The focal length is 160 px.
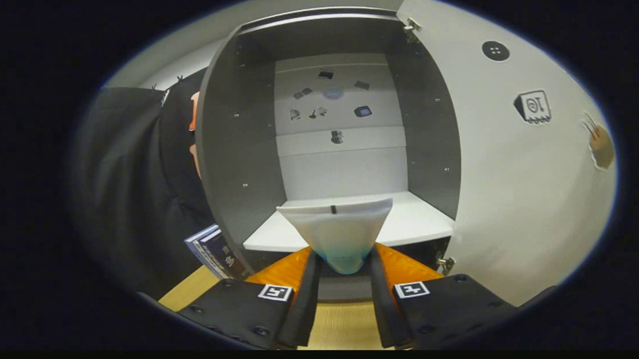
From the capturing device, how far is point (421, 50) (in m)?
0.23

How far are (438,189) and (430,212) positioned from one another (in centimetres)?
6.4

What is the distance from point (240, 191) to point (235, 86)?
0.25 meters

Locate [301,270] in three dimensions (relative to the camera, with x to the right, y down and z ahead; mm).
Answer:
(-14, 64, 102)

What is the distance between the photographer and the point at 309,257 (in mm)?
119

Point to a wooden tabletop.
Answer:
(338,327)

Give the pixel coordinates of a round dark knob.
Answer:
[495,51]

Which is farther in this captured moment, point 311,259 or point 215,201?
point 215,201

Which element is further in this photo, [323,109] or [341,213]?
[323,109]

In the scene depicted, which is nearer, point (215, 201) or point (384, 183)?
point (215, 201)

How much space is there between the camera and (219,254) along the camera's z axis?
0.45 meters

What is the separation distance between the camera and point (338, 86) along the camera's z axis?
49.7 centimetres

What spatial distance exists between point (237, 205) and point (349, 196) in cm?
37.7

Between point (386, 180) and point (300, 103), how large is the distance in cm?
41.1

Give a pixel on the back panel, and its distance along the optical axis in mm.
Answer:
(338, 100), 508 mm

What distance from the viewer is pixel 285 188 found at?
1.909 feet

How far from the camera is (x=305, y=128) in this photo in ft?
1.77

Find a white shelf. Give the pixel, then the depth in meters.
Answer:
[413, 222], 0.320 meters

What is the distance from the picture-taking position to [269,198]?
458 mm

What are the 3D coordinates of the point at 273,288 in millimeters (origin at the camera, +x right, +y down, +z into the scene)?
(-27, 59, 72)

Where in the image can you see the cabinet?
(240, 157)

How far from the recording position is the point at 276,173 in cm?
53.1
